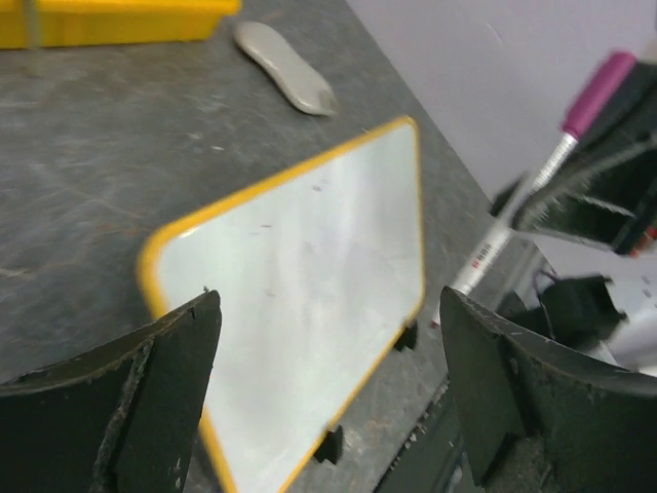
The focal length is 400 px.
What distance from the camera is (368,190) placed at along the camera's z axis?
325 mm

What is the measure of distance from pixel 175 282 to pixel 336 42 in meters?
0.626

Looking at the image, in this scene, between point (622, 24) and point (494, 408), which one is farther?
point (622, 24)

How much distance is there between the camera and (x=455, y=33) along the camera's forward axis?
0.729m

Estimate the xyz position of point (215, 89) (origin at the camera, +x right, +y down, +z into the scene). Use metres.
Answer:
(-0.136, -0.179, 0.455)

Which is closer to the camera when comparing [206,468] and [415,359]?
[206,468]

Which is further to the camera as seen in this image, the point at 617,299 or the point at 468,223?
the point at 468,223

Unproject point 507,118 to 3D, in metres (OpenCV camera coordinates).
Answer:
(0.317, -0.236, 0.734)

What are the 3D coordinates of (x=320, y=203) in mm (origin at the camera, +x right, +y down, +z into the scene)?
(-10, -30, 274)

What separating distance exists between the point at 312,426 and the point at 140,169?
0.260m

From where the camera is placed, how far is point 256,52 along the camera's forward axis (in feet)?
1.658

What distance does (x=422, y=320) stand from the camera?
1.616ft

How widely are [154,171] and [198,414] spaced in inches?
11.42

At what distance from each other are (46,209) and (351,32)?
24.79 inches

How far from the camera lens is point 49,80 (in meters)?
0.338

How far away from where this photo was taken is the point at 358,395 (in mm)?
385

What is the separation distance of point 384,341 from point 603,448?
0.337m

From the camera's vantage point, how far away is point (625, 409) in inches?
2.32

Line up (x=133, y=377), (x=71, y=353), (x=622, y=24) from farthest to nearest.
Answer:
(x=622, y=24) → (x=71, y=353) → (x=133, y=377)

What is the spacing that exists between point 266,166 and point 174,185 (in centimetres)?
11.3

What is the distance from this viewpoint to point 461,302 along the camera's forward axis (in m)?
0.133

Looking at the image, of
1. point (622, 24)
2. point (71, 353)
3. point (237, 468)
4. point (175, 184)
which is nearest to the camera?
point (237, 468)

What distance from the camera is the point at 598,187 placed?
8.64 inches
